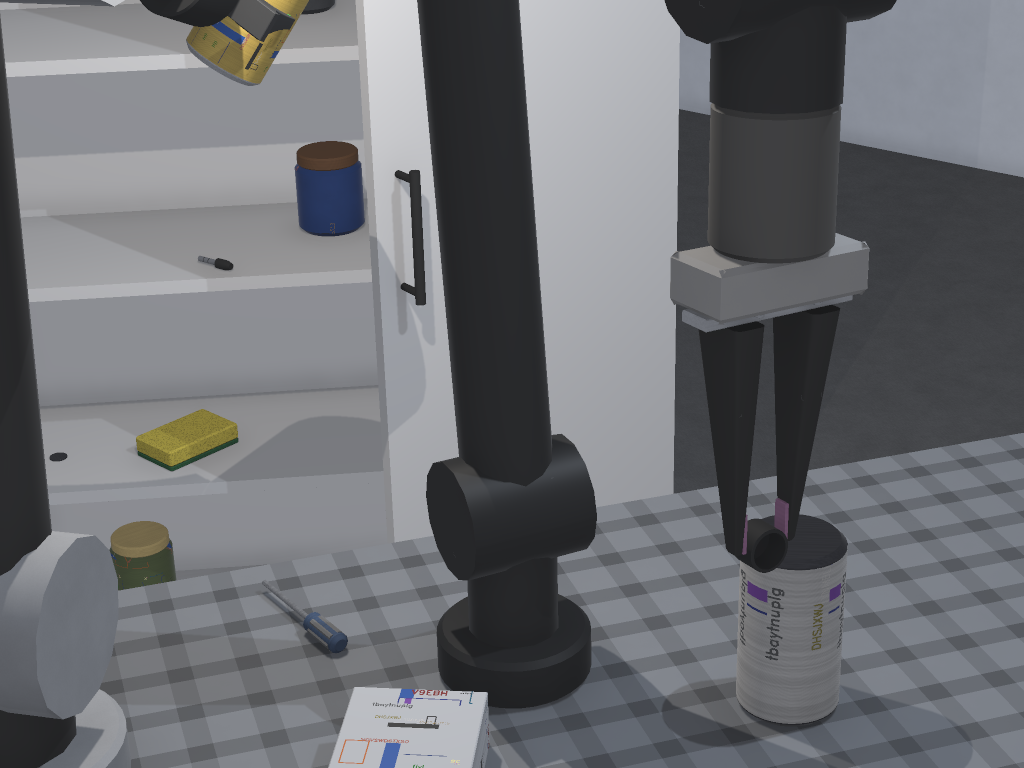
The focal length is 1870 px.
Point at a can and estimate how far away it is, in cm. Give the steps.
Position in the image: (793, 628)
Edge pixels: (738, 617), (842, 623)
Apparent span = sqrt((842 - 738)^2 + (623 - 617)^2) = 104 px
Real span: about 6.5 cm
Distance from the camera = focal length * real span / apparent span = 1870 * 6.5 / 104 = 116.9 cm
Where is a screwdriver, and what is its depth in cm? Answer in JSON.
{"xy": [315, 624], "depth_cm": 128.6}
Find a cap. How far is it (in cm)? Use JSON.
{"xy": [764, 546], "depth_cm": 92.6}
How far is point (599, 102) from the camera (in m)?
2.009
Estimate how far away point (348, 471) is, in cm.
225.2
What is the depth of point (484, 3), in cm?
107.6
